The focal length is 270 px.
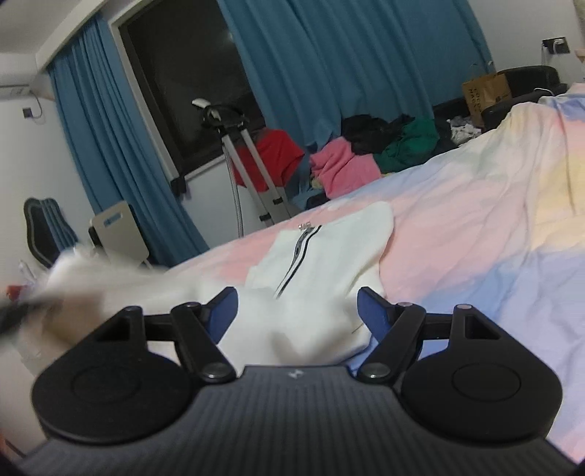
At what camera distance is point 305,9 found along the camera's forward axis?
3.784 feet

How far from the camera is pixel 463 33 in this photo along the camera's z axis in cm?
106.6

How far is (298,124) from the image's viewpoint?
1444mm

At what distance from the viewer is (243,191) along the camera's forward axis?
5.778 feet

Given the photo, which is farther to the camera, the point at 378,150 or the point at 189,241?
the point at 189,241

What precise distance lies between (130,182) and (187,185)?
0.471m

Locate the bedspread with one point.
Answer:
(475, 201)

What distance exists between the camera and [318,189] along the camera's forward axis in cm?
135.4

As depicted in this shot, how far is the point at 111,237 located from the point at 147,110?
1017 millimetres

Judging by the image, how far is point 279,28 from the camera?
121.4cm

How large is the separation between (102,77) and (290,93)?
1.478 meters

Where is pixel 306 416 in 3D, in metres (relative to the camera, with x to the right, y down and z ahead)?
(0.002, 0.037, 0.045)

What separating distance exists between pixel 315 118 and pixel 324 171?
0.378m

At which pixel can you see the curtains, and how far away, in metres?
(329, 55), 1.274 metres

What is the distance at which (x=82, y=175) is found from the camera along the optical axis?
167.2 centimetres

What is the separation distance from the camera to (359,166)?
3.773ft

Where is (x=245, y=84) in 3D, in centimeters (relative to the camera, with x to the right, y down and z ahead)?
(-34.2, -94.5, 153.5)

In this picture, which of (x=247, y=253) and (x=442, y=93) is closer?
(x=247, y=253)

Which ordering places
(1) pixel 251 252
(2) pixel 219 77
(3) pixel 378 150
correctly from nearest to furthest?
1. (1) pixel 251 252
2. (3) pixel 378 150
3. (2) pixel 219 77
